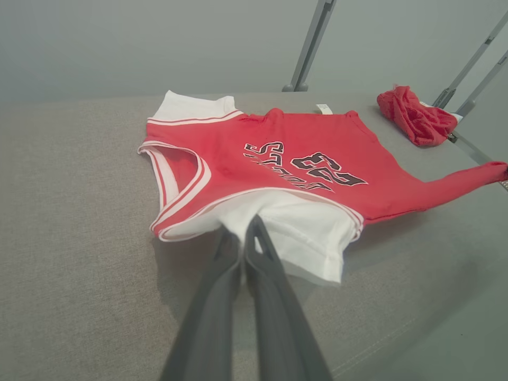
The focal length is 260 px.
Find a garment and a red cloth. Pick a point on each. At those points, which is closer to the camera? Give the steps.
Garment: at (300, 168), depth ≈ 37.3 cm
Red cloth: at (427, 123), depth ≈ 50.6 cm
Compare the depths: 37.3 < 50.6
Closer: garment
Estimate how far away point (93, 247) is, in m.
0.251
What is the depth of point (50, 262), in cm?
23.5
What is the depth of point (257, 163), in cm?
35.2
